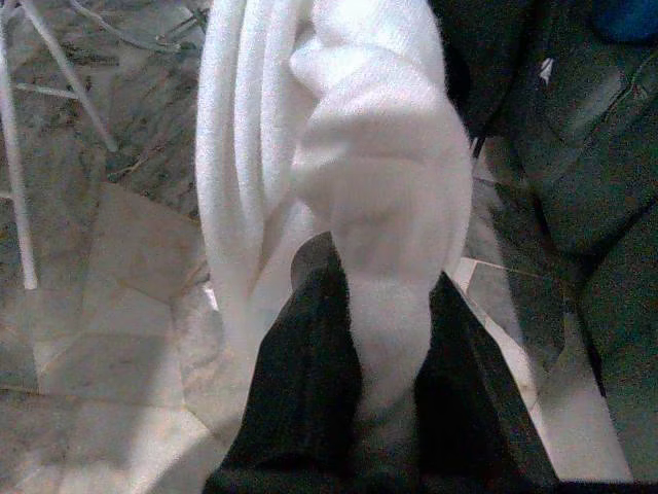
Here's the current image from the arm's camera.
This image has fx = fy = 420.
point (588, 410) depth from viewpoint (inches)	30.8
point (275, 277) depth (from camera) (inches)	4.2
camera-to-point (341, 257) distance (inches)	2.5
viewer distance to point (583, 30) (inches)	33.4
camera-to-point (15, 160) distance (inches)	27.4
